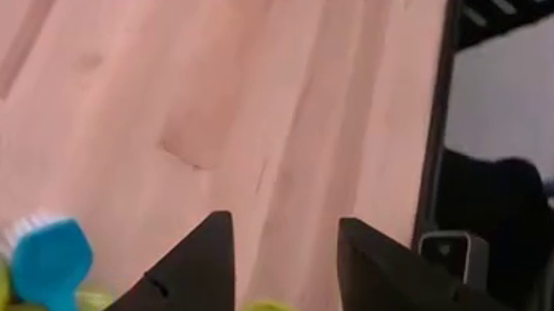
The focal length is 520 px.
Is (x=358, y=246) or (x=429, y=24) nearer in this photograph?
(x=358, y=246)

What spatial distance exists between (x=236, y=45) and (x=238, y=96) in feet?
0.124

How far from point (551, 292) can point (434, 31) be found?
1.290ft

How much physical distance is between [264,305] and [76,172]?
13.9 centimetres

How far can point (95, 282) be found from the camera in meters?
0.285

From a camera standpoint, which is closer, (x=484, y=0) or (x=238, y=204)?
(x=238, y=204)

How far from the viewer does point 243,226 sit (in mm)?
346

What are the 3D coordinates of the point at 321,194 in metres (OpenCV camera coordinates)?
(0.033, 0.029, 0.390)

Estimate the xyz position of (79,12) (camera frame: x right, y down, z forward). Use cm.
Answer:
(-11.9, -8.7, 30.4)

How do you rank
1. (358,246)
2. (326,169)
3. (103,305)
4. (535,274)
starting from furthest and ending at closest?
1. (535,274)
2. (326,169)
3. (103,305)
4. (358,246)

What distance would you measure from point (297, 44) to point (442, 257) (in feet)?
0.644

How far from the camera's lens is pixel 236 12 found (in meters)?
0.372

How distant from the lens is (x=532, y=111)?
76.68 inches

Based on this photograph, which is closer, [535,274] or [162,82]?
[162,82]

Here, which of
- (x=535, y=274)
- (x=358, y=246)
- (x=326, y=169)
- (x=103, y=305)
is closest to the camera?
(x=358, y=246)

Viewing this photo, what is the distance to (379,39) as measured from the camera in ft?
1.500

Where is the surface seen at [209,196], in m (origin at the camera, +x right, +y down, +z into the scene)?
(-0.044, 0.026, 0.335)

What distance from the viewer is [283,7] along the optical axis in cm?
39.9

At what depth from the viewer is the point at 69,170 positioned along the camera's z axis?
28.6cm

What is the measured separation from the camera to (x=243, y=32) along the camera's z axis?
0.372 m

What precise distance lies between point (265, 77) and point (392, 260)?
0.992ft

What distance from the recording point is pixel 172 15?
0.342 metres

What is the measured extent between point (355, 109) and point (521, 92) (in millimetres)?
1725
